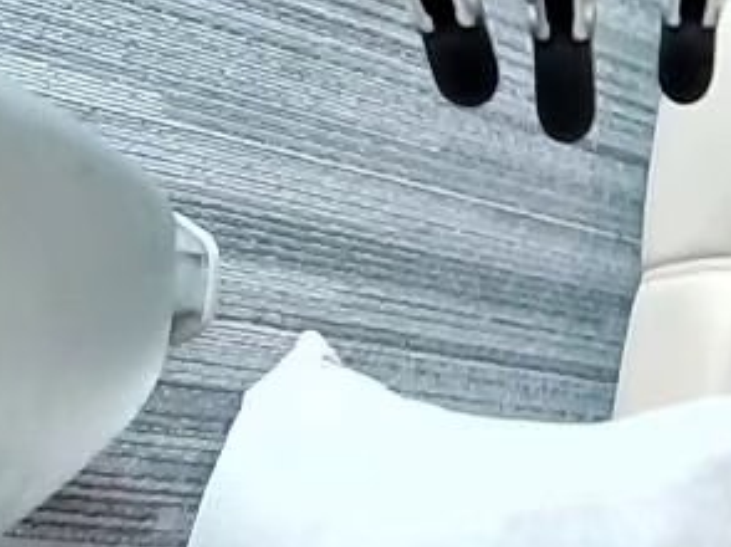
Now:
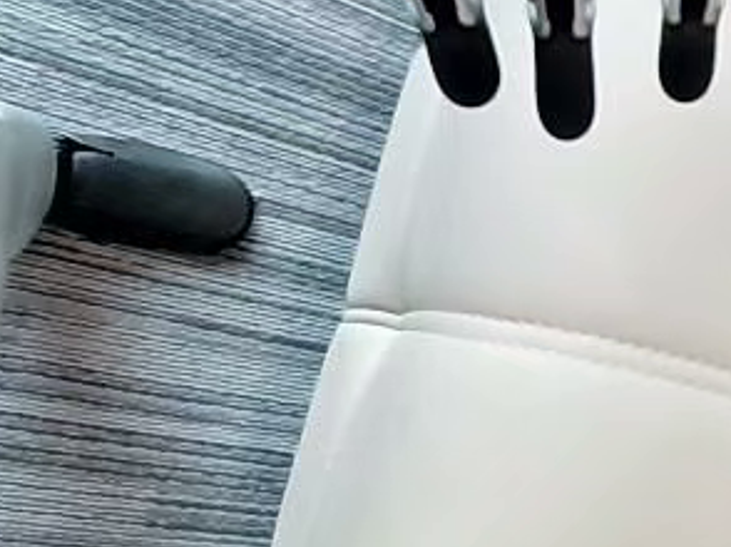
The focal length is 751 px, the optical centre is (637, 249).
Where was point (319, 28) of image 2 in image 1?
[520, 239]
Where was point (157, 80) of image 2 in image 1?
[391, 314]
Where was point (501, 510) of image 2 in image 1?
out of view
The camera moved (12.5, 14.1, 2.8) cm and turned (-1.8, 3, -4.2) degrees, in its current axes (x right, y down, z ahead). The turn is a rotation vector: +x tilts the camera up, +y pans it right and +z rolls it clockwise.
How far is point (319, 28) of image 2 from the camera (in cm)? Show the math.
In image 1: (520, 239)
Lens distortion: small
Corrected for the turn = (520, 239) rotated by (1.8, -3, 4.2) degrees = (481, 205)
Disparity in y = 205 - 28 = 177 px
Pixels from centre = 205 - 249 = -44 px
Depth = (focal length * move down - pixels from centre * move ahead) / disparity = (751 * 14.1 - (-44) * 2.8) / 177 = (10589.1 - (-123.2)) / 177 = 10712.3 / 177 = 60.5 cm
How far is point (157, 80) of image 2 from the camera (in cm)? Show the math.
In image 1: (391, 314)
Lens distortion: small
Corrected for the turn = (391, 314) rotated by (1.8, -3, 4.2) degrees = (344, 271)
Disparity in y = 271 - 80 = 191 px
Pixels from centre = 271 - 249 = 22 px
Depth = (focal length * move down - pixels from centre * move ahead) / disparity = (751 * 14.1 - 22 * 2.8) / 191 = (10589.1 - 61.6) / 191 = 10527.5 / 191 = 55.1 cm
